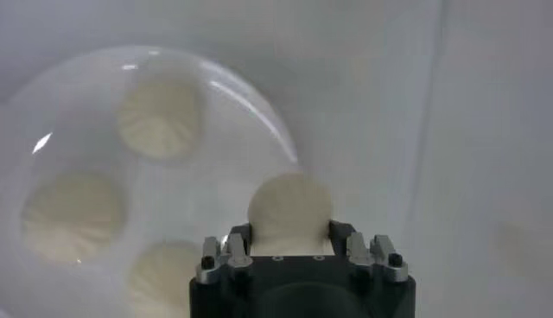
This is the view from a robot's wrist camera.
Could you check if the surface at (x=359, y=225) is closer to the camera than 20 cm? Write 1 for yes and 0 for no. 0
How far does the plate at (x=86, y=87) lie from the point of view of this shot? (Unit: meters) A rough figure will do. That's 0.27 m.
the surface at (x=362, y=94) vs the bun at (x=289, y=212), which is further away Farther: the surface at (x=362, y=94)
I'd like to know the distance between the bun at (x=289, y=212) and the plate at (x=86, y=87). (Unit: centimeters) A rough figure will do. Approximately 23 cm.
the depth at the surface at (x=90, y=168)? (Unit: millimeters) Close to 282 mm.
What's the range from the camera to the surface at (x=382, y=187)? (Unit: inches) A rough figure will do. It's about 16 in away.
